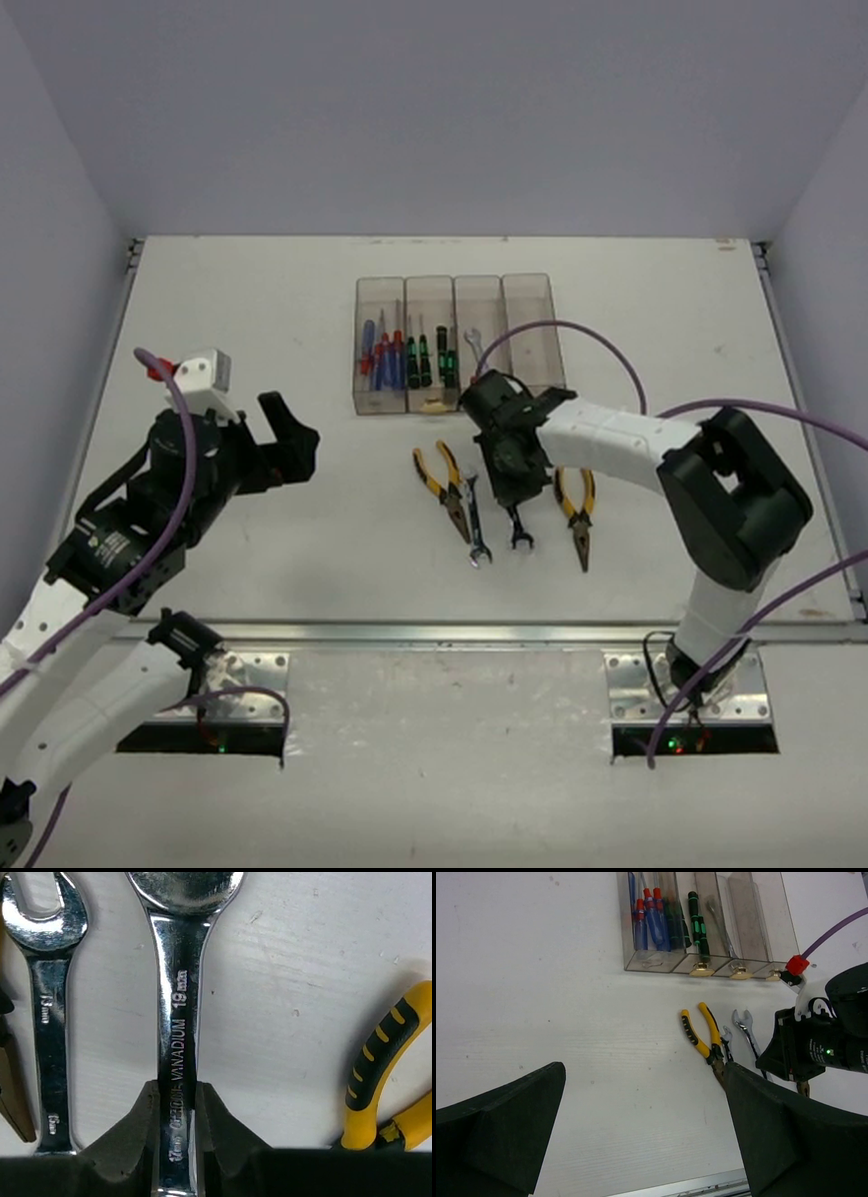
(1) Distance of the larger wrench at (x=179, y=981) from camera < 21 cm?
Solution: yes
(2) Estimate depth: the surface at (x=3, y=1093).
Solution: 14.9 cm
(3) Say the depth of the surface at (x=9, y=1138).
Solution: 17.6 cm
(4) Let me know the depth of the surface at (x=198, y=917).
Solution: 12.0 cm
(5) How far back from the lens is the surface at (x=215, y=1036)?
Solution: 15.5 cm
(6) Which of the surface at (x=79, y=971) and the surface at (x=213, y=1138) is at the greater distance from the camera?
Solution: the surface at (x=79, y=971)
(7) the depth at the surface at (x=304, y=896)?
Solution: 12.9 cm
